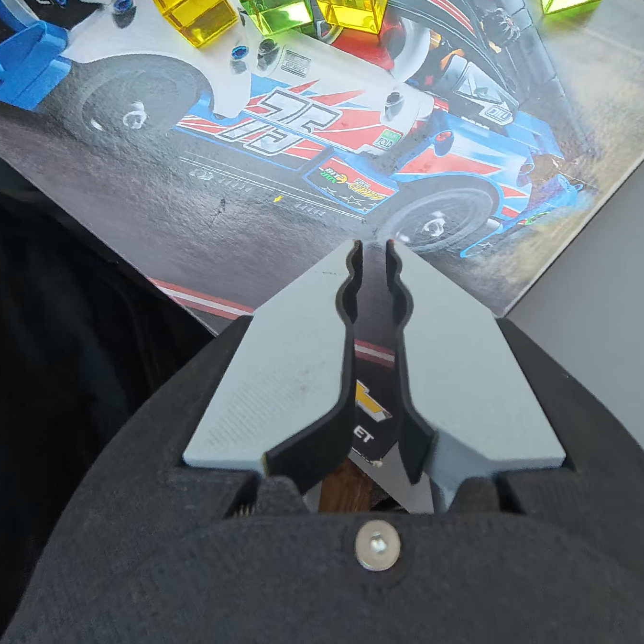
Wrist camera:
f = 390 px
**Question:** Is the gap between the camera and the box near (264, 219) smaller than 370mm? True or false?
**Answer:** true

**Question:** depth of the spot at pixel (4, 591) relative to the spot at pixel (448, 394), how much more
Use a full sentence.
**Answer:** The difference in camera distance, the spot at pixel (4, 591) minus the spot at pixel (448, 394), is 108mm.

**Question:** What is the distance between the camera and the spot at pixel (22, 449)? Use a full sentence.
**Answer:** Seen from the camera, the spot at pixel (22, 449) lies at a depth of 196mm.

